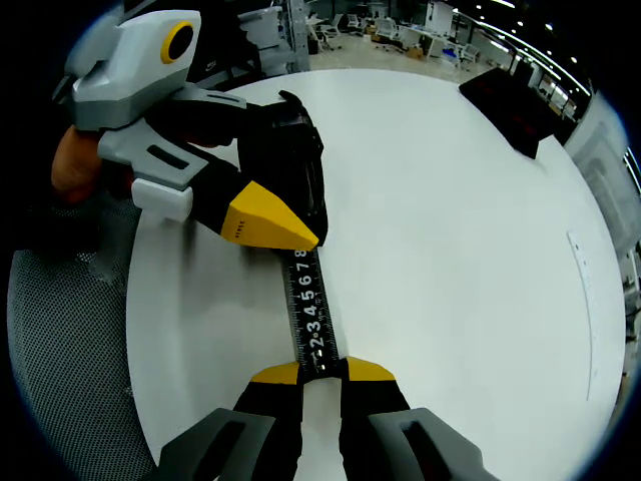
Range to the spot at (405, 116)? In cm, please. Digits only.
21.7
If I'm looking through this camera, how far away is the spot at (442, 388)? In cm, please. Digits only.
11.1
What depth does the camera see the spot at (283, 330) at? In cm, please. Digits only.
13.5
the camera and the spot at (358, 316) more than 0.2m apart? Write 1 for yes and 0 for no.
0
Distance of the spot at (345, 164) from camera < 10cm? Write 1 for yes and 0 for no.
0
